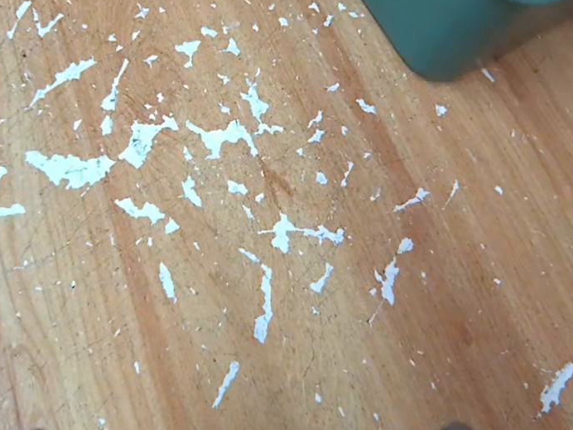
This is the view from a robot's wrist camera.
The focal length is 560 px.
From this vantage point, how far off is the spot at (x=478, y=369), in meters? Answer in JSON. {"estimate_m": 0.275}
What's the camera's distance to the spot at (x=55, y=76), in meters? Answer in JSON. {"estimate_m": 0.260}
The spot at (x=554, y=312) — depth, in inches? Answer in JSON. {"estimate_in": 11.6}
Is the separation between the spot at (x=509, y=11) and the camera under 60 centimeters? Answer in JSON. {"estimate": true}
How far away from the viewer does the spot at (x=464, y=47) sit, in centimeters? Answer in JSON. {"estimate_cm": 28.6}
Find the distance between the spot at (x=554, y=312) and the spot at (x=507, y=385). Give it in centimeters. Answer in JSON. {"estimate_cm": 4.6}
